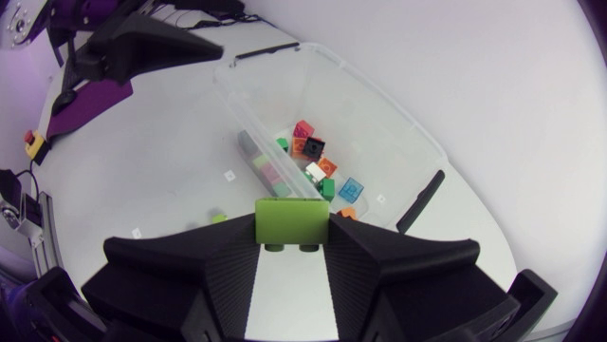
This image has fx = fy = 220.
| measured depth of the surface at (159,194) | 32 centimetres |
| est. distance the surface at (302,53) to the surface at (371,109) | 14 centimetres |
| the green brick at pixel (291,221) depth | 9 centimetres |
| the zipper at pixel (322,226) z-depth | Not found |
